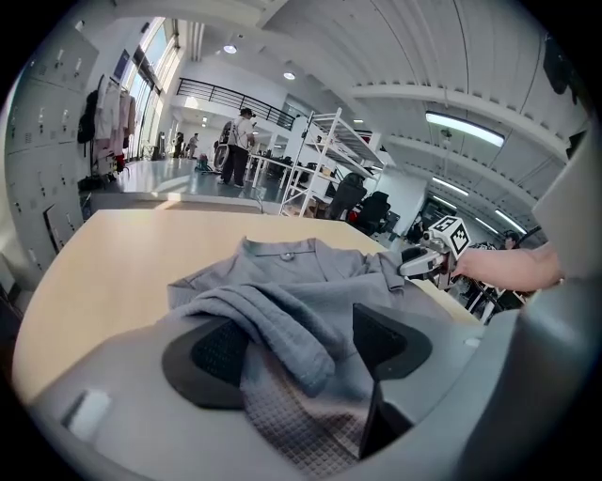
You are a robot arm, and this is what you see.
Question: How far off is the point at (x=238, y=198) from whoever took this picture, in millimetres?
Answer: 2110mm

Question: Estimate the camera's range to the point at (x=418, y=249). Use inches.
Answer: 11.6in

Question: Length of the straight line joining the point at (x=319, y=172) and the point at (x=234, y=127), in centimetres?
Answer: 181.9cm

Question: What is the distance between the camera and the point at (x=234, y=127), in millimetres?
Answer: 2069mm

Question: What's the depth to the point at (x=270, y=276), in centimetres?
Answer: 22.6cm

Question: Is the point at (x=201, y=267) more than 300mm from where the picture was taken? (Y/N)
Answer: N

